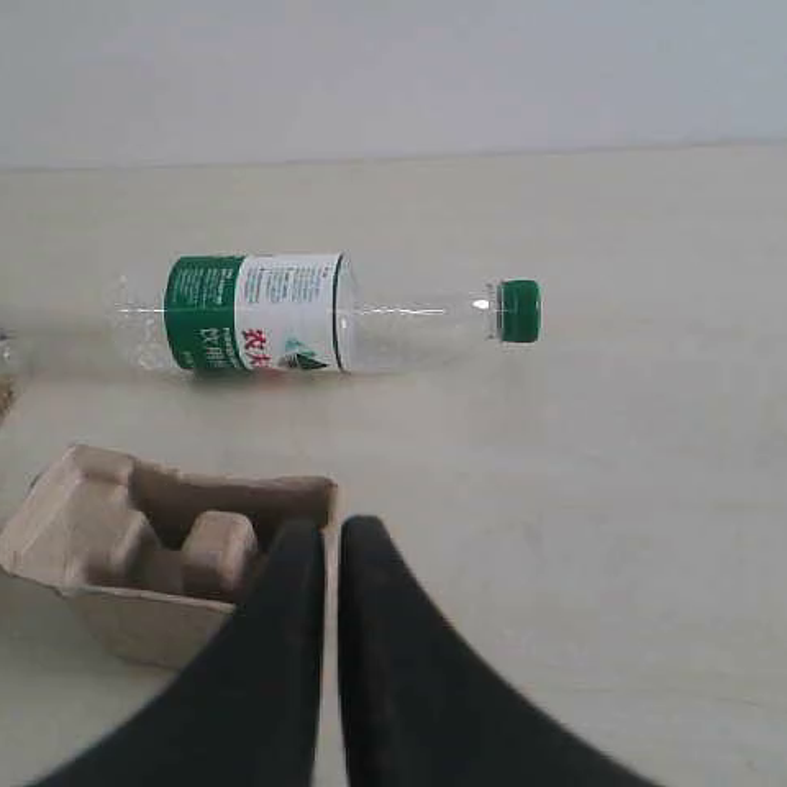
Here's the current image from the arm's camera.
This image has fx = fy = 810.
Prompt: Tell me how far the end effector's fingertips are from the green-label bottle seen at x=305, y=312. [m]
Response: 0.294 m

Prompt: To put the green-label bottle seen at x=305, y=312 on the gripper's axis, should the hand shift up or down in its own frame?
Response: down

